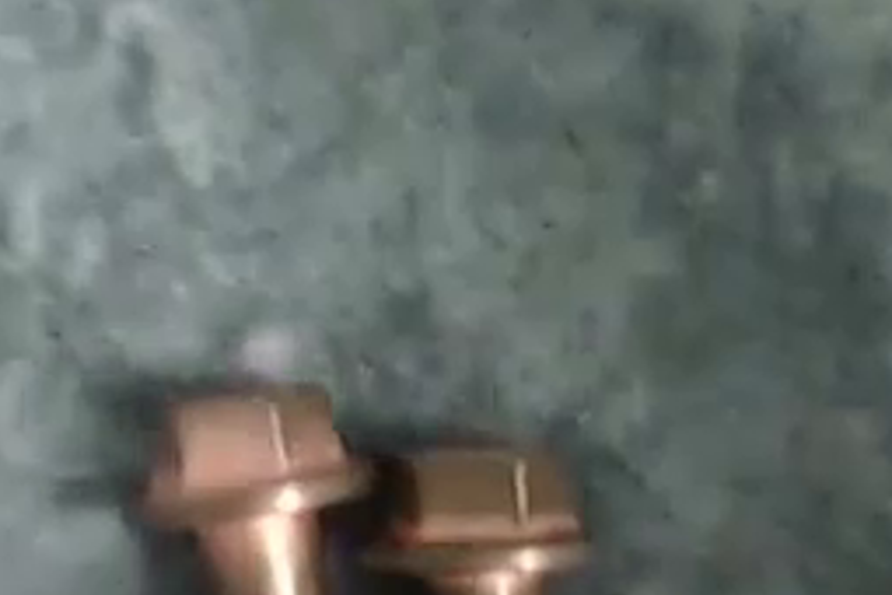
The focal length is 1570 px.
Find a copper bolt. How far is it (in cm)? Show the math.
Location: (257, 467)
Edge pixels: (149, 497), (321, 532)
Apparent span = √((321 − 149)² + (532 − 497)²) = 176 px
Real span ≈ 1.4 cm
Distance = focal length × real span / apparent span = 1570 × 1.4 / 176 = 12.5 cm
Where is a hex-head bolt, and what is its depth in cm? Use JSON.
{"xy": [487, 519], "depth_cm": 12.0}
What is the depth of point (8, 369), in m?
0.130
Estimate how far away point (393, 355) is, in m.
0.130
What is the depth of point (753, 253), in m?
0.130
